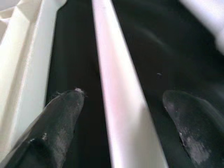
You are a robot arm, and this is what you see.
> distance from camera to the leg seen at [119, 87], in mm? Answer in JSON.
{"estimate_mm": 114}
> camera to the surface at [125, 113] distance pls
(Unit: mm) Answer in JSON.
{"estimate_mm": 100}
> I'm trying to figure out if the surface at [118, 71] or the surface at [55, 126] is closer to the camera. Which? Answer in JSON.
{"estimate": "surface at [55, 126]"}
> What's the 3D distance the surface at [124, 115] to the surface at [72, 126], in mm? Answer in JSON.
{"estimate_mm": 38}
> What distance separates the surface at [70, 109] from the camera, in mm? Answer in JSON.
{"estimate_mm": 77}
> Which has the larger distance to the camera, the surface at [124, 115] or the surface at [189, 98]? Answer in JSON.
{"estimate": "surface at [124, 115]"}
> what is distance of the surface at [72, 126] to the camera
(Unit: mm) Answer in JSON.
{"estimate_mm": 77}
